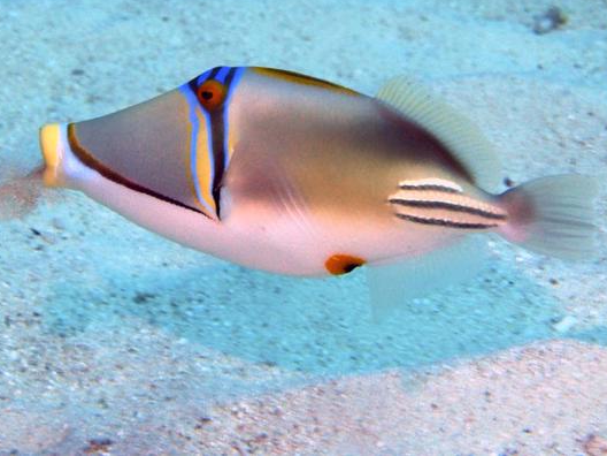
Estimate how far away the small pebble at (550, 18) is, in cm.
542.2
